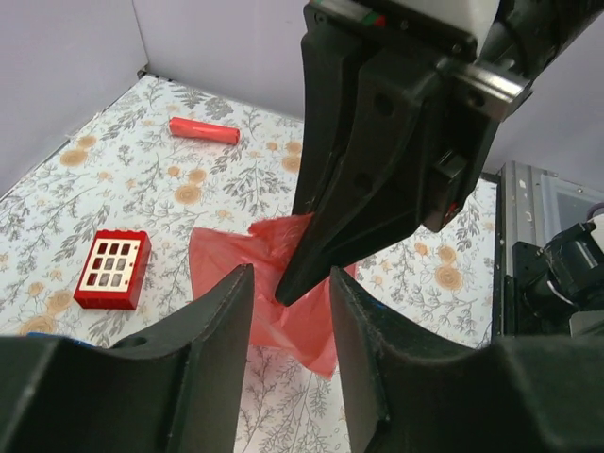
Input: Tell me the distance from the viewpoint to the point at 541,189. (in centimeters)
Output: Estimated at 65.6 centimeters.
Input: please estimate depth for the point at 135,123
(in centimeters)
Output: Its depth is about 65.4 centimeters.
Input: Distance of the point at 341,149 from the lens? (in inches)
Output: Estimated at 5.8 inches.
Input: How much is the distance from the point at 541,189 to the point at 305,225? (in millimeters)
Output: Somewhere around 660 millimeters.
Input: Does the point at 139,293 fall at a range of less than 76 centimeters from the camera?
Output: yes
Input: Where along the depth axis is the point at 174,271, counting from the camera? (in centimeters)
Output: Roughly 49.0 centimeters from the viewpoint.
